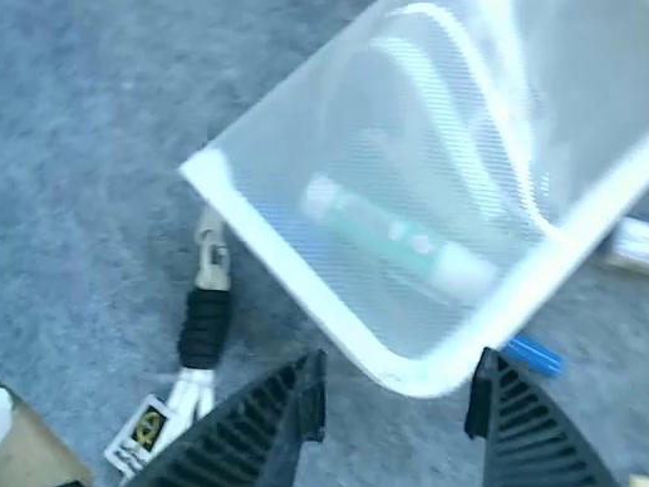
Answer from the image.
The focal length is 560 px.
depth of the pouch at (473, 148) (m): 0.24
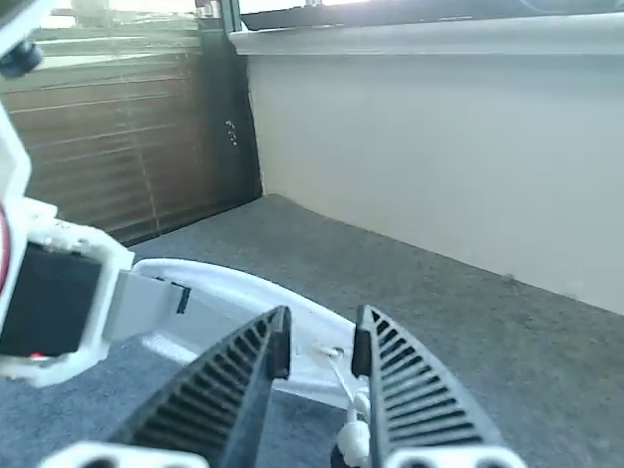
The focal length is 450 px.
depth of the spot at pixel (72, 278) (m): 0.15
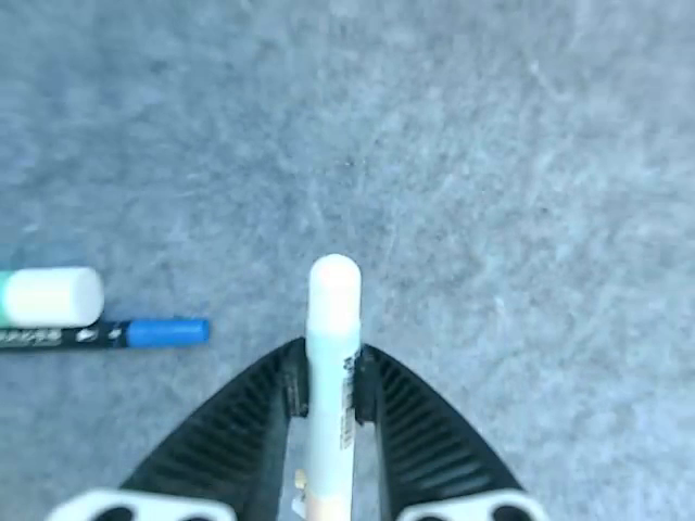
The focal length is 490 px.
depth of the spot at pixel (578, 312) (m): 0.17
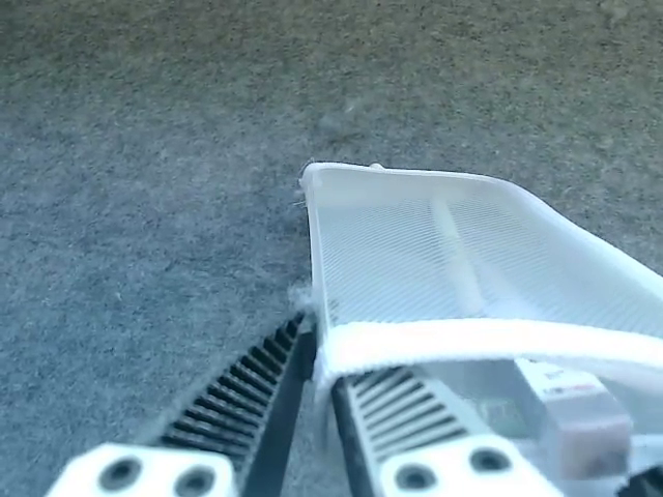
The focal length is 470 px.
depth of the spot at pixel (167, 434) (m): 0.09
